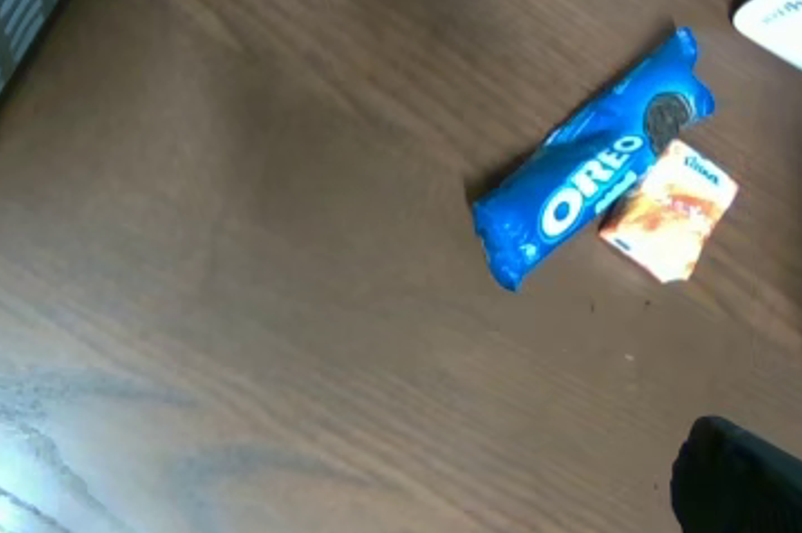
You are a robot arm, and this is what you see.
need width of the blue packet near (601, 148)
Round it. Don't use digits. Answer: five centimetres
Edge to edge, how wide is the white-and-orange soft tissue packet near (661, 222)? Round it. Don't use digits. Answer: five centimetres
What's the real length of the white-and-orange soft tissue packet near (661, 222), longest dimension? Round it. Don't use digits. Answer: eight centimetres
Find the depth of the white-and-orange soft tissue packet near (661, 222). Round it. Don't use digits. Answer: forty-two centimetres
